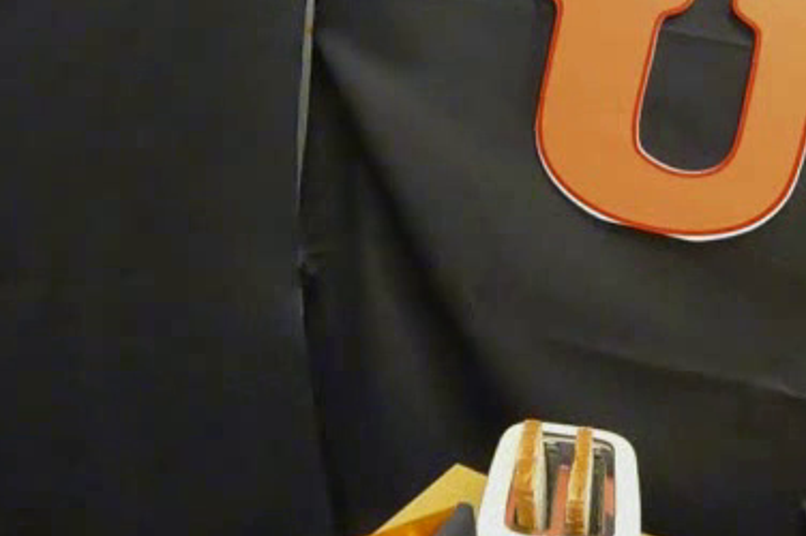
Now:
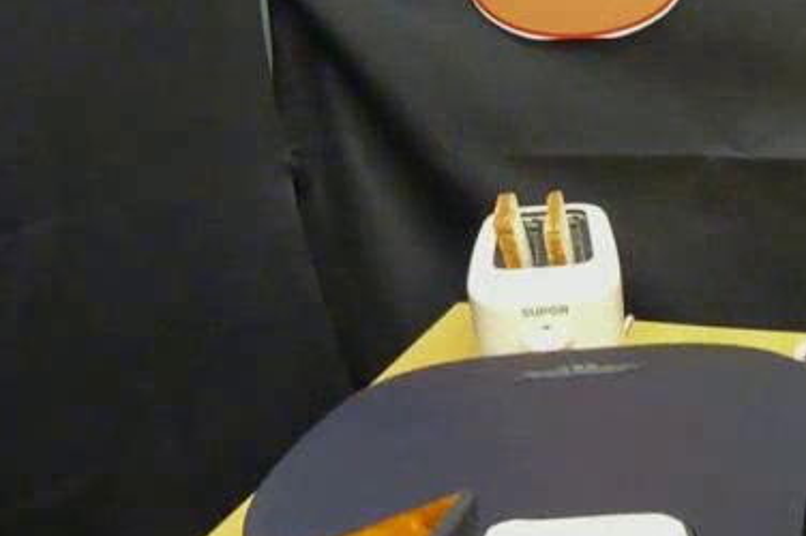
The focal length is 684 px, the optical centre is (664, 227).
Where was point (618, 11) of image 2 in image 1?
[702, 213]
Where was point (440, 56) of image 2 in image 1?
[490, 205]
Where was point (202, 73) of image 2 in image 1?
[219, 163]
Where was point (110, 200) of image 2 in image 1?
[96, 288]
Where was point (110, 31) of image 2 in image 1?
[119, 102]
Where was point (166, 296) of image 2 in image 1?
[144, 390]
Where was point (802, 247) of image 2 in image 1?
out of view
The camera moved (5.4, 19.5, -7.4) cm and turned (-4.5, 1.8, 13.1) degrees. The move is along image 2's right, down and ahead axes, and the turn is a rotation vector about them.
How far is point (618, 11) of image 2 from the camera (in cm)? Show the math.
Match in image 1: (702, 213)
Lens distortion: too large to triangulate
Depth by eye: about 71.6 cm
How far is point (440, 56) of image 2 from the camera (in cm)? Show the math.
Match in image 1: (490, 205)
Lens distortion: too large to triangulate
Depth by eye: about 75.1 cm
